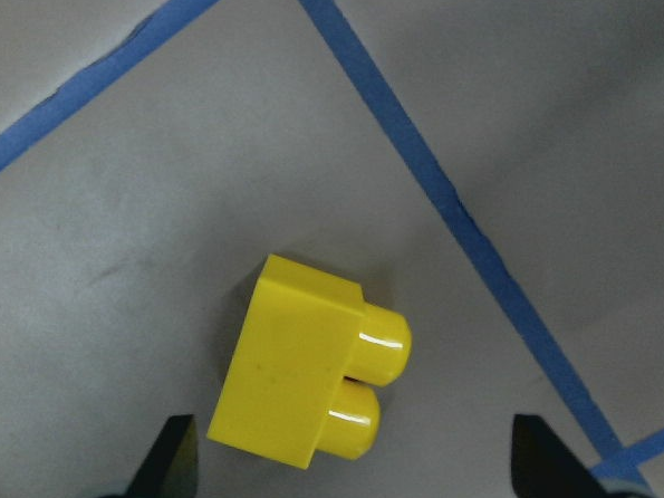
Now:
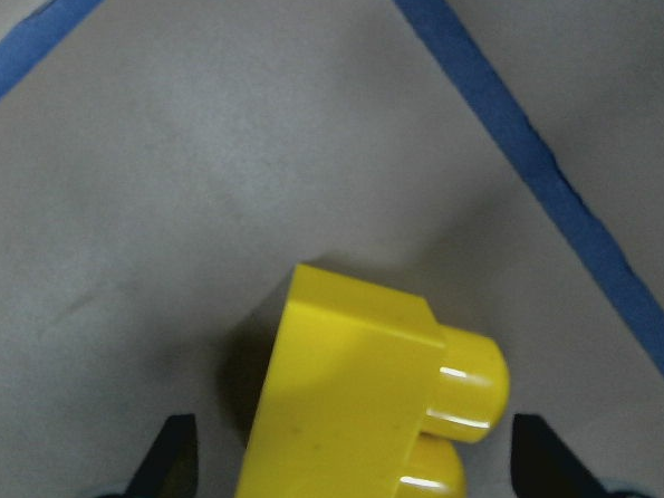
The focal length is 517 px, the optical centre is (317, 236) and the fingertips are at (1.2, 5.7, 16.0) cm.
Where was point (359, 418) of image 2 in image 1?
[303, 361]
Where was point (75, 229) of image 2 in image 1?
[109, 218]
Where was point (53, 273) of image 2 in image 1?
[90, 249]
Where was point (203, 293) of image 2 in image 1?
[200, 269]
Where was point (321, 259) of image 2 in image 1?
[288, 253]
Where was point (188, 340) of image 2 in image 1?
[186, 303]
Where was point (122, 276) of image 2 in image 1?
[141, 254]
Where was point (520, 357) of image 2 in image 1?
[426, 332]
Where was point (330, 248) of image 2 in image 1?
[296, 246]
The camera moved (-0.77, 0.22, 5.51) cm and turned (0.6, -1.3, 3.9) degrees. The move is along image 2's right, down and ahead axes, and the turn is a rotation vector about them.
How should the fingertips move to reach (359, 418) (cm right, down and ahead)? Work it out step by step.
In image 1: (303, 361)
Lens distortion: small
Without the rotation = (303, 361) rotated by (-0.6, 1.3, -3.9) degrees = (323, 367)
Parallax in y = 367 − 418 = -51 px
Pixels from centre = 367 − 236 = 131 px
Depth = (focal length × move down − pixels from centre × move ahead) / parallax = (517 × 0.22 − 131 × 5.51) / (-51) = (113.74 − 721.81) / (-51) = -608.07 / (-51) = 11.9 cm
Right of the camera = (x − centre x) × depth / focal length = (359 − 317) × 11.9 / 517 = 1.0 cm
Down from the camera = (y − centre y) × depth / focal length = (418 − 236) × 11.9 / 517 = 4.2 cm
From the fingertips = (right, down, depth) − fingertips = (1.0, 4.2, 11.9) − (1.2, 5.7, 16.0) = (-0.2, -1.5, -4.1) cm
Between the fingers? no
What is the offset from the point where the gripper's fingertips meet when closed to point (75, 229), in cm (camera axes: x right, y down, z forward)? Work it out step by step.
In image 1: (109, 218)
Lens distortion: small
Without the rotation = (109, 218) rotated by (-0.6, 1.3, -3.9) degrees = (122, 237)
Parallax in x = 122 − 75 = 47 px
Pixels from centre = 122 − 317 = -195 px
Depth = (focal length × move right − pixels from centre × move ahead) / parallax = (517 × (-0.77) − (-195) × 5.51) / 47 = (-398.09 − (-1074.45)) / 47 = 676.36 / 47 = 14.4 cm
Right of the camera = (x − centre x) × depth / focal length = (75 − 317) × 14.4 / 517 = -6.7 cm
Down from the camera = (y − centre y) × depth / focal length = (229 − 236) × 14.4 / 517 = -0.2 cm
From the fingertips = (right, down, depth) − fingertips = (-6.7, -0.2, 14.4) − (1.2, 5.7, 16.0) = (-7.9, -5.9, -1.6) cm
Between the fingers? no
